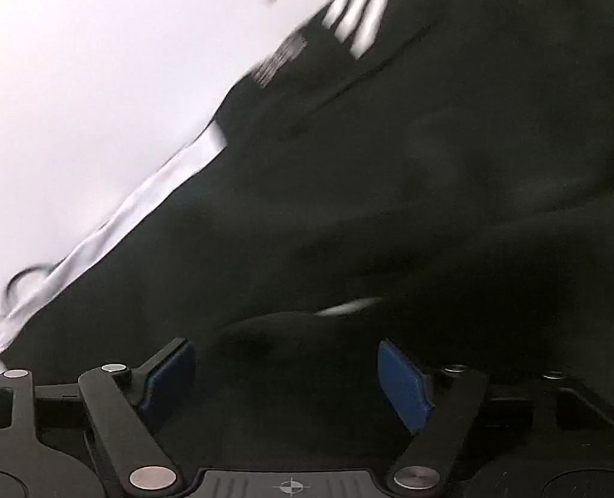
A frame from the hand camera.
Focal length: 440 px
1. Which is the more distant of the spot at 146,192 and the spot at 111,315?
the spot at 146,192
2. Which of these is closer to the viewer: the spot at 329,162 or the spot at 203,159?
the spot at 329,162
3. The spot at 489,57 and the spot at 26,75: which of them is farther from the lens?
the spot at 26,75
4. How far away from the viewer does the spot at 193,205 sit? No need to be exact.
about 39 cm
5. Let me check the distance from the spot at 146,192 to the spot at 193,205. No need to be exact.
about 13 cm
